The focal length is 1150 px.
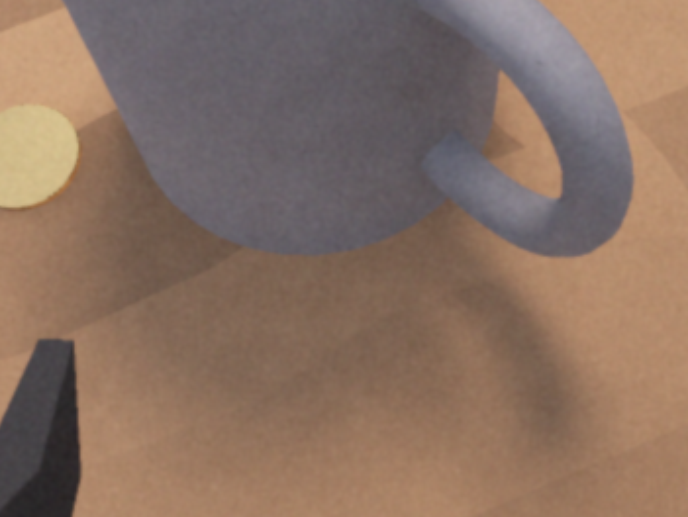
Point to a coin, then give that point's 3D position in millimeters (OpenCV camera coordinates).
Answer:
(24, 157), at (-69, -21, 241)

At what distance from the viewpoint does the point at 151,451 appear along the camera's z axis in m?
0.219

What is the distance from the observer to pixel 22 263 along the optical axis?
0.769 feet

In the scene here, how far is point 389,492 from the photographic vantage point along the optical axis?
8.39 inches

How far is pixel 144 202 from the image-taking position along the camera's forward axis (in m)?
0.238

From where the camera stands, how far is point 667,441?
0.213 m
